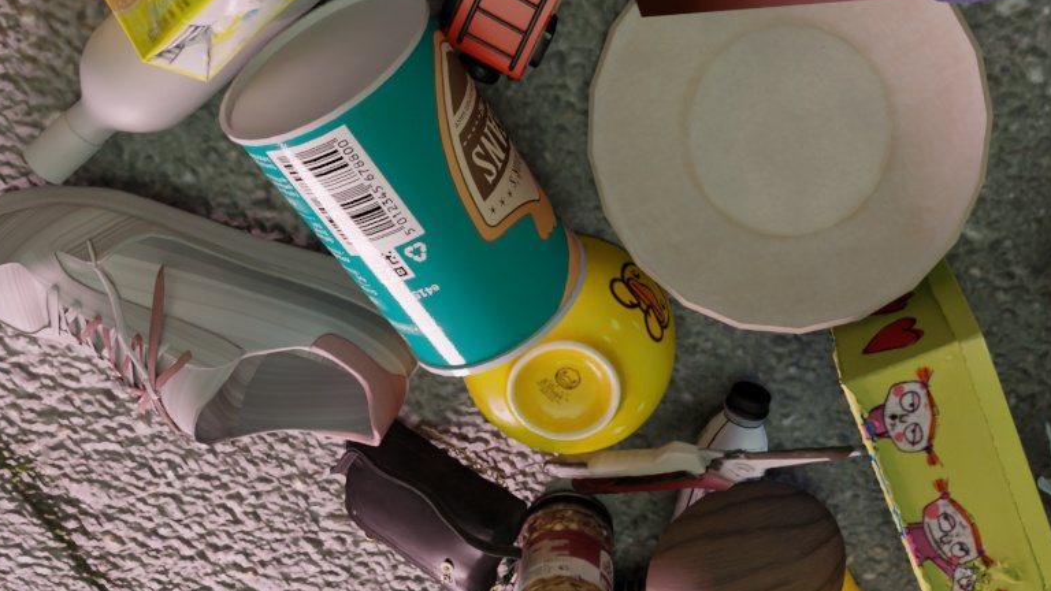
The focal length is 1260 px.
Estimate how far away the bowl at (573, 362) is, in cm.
65.4
